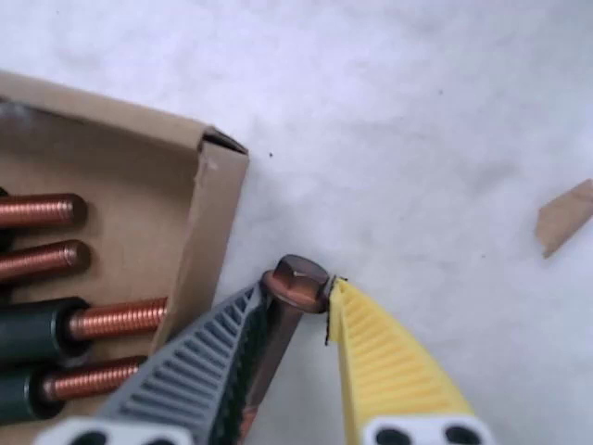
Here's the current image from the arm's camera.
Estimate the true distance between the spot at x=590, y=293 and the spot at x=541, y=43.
0.078 m

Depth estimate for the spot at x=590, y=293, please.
0.132 m

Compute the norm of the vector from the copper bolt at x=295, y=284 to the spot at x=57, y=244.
0.089 m

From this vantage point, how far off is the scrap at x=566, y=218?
0.129 m

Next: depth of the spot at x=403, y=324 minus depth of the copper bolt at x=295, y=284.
0.025 m

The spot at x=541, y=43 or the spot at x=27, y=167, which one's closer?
the spot at x=541, y=43

